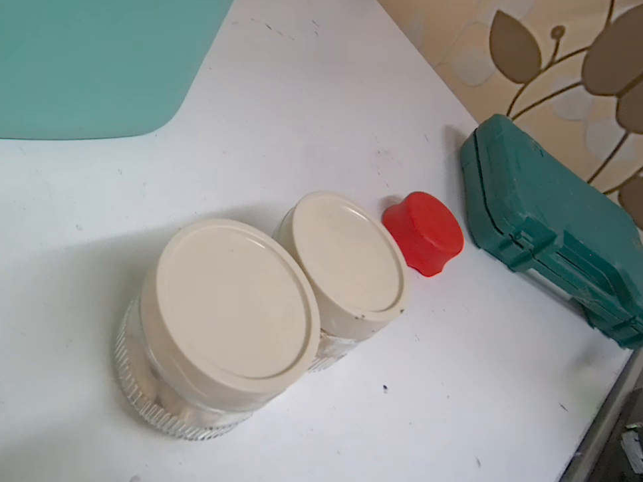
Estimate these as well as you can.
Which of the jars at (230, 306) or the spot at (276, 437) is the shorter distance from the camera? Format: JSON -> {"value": "jars at (230, 306)"}
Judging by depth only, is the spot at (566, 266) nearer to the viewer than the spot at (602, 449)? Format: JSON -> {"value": false}
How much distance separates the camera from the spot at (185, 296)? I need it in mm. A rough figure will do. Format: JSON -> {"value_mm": 172}
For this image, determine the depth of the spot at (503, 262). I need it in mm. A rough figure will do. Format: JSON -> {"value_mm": 518}
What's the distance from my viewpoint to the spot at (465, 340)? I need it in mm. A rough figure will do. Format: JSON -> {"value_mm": 400}
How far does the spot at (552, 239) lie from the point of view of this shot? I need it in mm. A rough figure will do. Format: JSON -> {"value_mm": 487}
